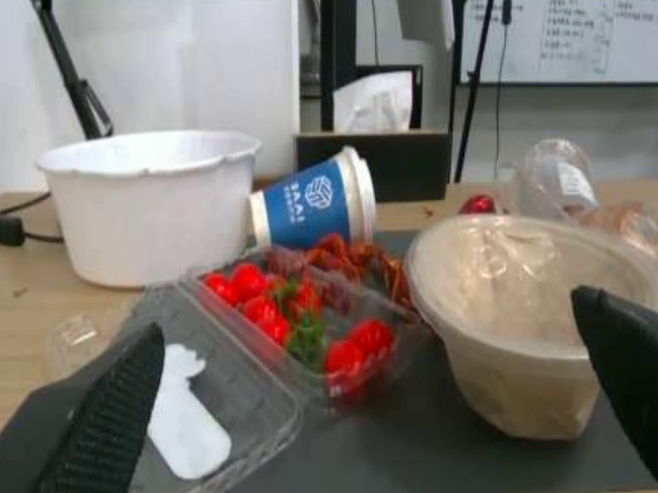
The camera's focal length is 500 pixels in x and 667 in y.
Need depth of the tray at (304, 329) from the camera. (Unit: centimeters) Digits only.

32.7

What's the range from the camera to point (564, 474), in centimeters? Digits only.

24.4

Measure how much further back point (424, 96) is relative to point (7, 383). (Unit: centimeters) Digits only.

237.6

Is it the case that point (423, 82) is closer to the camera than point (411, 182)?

No.

